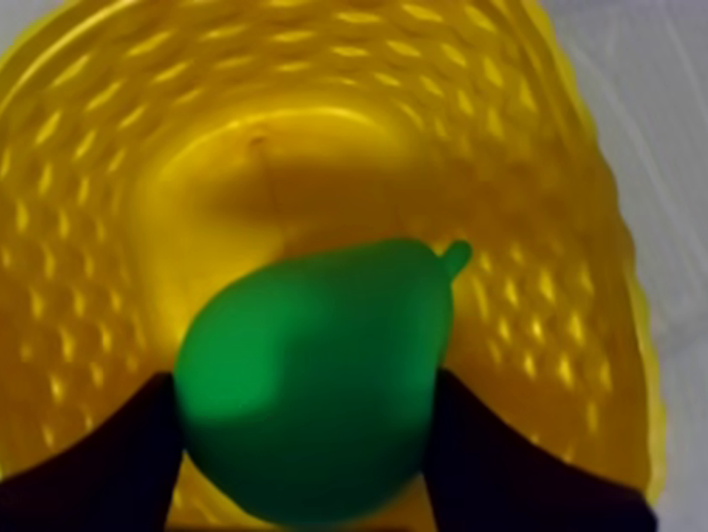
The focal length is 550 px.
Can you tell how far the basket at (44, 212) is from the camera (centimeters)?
16.4 cm
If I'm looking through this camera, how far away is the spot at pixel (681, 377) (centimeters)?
23.0 cm
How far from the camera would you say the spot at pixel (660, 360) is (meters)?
0.230 m
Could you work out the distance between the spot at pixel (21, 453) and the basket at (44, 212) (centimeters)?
8.1 cm
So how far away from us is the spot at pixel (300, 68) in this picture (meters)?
0.205 m
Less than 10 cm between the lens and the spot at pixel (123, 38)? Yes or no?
no
